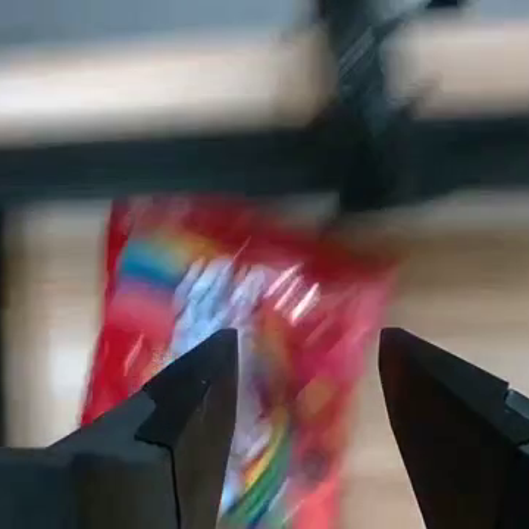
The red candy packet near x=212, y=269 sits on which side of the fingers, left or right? Left
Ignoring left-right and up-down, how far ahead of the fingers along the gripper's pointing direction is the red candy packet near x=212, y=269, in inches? About 1.0 inches
